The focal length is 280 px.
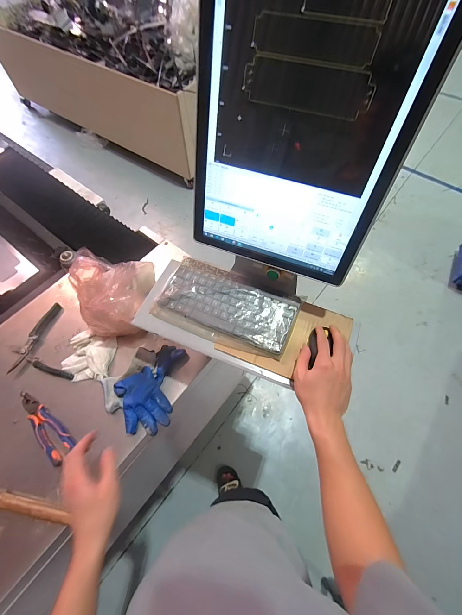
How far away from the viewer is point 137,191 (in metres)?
2.10

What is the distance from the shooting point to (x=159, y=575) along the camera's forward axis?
1.272 feet

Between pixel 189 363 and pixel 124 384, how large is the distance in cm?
15.8

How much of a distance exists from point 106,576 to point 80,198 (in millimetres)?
1456

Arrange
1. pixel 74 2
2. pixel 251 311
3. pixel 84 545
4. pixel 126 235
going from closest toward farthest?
pixel 84 545 → pixel 251 311 → pixel 126 235 → pixel 74 2

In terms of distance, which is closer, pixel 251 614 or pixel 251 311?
pixel 251 614

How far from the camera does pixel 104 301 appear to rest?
22.81 inches

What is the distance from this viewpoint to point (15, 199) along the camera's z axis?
95.8 centimetres

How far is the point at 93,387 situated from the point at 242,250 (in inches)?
19.00

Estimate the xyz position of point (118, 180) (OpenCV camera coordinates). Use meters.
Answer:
(-0.867, -0.978, 2.120)

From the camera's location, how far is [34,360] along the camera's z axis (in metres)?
0.68

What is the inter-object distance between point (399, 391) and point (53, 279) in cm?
158.1

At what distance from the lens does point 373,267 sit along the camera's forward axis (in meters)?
1.70

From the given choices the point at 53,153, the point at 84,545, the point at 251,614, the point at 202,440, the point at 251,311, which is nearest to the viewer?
the point at 251,614

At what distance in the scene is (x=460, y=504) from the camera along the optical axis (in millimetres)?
1197

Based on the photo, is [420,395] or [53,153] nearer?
[420,395]

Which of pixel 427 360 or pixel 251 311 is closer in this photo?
pixel 251 311

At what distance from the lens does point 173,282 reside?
0.61 meters

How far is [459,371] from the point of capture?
1.42 metres

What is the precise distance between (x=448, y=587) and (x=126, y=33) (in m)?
3.13

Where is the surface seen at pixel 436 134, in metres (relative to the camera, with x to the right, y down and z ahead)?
(1.566, -1.318, 2.101)

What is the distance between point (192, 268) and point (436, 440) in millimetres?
1454

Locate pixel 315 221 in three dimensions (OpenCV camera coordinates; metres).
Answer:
(0.141, -0.143, 0.460)
